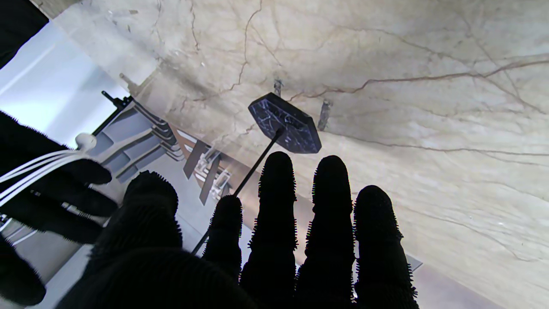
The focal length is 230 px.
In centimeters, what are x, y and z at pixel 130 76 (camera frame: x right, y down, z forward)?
(-34.3, -21.6, 58.3)

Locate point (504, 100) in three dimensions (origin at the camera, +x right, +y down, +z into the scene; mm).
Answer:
(120, -32, 116)

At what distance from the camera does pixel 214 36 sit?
0.226 metres

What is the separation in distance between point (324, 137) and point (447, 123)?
0.395ft

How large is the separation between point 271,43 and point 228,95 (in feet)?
0.477

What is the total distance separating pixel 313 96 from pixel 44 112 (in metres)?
1.614

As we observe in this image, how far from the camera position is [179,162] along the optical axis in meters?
0.793

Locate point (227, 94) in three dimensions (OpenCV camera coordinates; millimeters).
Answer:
(-55, -93, 320)

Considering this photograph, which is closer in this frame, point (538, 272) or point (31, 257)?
point (538, 272)

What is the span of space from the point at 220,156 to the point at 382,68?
63.1cm

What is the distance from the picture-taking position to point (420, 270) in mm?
435

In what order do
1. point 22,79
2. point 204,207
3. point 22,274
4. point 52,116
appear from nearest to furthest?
point 22,274 < point 204,207 < point 22,79 < point 52,116

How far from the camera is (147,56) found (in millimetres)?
384

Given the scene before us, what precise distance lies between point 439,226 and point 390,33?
0.781ft

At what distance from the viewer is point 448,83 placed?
12.7 centimetres

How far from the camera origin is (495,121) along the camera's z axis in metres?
0.128

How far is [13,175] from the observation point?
6.55 inches

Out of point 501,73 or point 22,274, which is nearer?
point 501,73

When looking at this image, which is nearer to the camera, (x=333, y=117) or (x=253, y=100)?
(x=333, y=117)

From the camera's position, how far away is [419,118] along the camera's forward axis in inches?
6.24

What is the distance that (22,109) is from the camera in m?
1.153

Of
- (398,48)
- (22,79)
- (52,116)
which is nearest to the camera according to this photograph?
(398,48)

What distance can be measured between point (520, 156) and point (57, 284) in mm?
992
